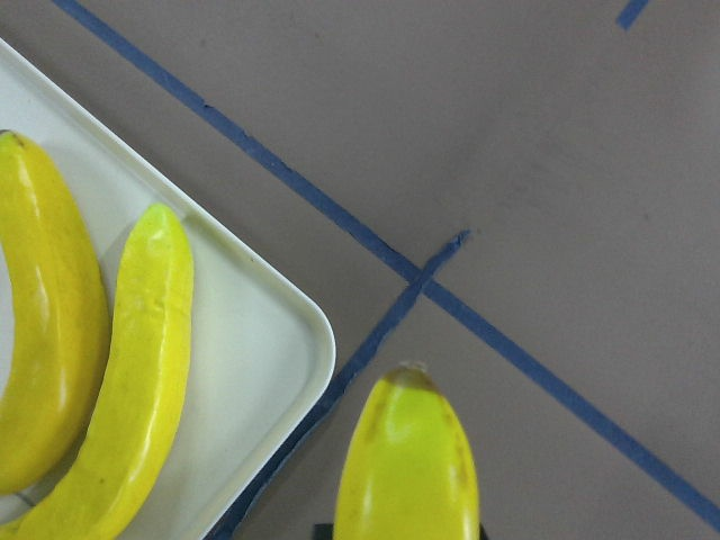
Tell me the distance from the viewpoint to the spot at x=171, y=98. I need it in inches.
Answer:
It's about 12.5 in away.
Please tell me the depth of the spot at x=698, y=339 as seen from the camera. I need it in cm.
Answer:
It's 28.6 cm away.
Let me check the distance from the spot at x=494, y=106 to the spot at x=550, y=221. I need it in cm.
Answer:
Somewhere around 7.8 cm.
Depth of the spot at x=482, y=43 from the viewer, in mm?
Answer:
Looks like 326 mm.
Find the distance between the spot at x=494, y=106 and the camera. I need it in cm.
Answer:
Roughly 31.7 cm from the viewpoint.
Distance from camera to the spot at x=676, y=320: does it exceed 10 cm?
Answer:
Yes.
